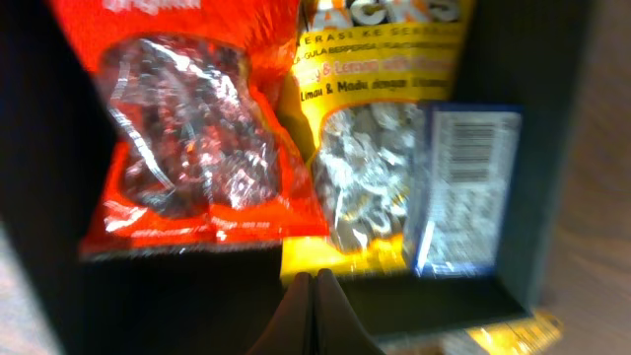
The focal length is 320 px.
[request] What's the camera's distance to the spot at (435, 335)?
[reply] 141 mm.
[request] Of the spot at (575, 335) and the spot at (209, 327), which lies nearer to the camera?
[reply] The spot at (209, 327).
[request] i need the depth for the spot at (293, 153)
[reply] 143 mm.
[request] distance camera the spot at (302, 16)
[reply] 145 mm.
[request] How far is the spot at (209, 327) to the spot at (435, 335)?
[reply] 105 mm.
